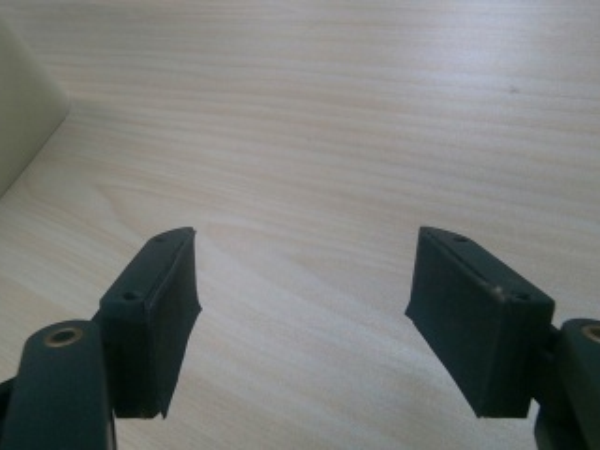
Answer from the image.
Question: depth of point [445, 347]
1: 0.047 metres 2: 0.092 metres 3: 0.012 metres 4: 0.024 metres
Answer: 2: 0.092 metres

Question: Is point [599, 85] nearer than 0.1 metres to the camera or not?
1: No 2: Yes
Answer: 1: No

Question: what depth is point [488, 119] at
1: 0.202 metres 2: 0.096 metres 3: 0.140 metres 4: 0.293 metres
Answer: 1: 0.202 metres

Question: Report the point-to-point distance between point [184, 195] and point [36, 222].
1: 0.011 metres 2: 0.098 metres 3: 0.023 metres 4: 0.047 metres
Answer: 2: 0.098 metres

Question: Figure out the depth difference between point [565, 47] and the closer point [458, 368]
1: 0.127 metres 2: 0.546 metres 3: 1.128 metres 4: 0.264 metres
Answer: 1: 0.127 metres

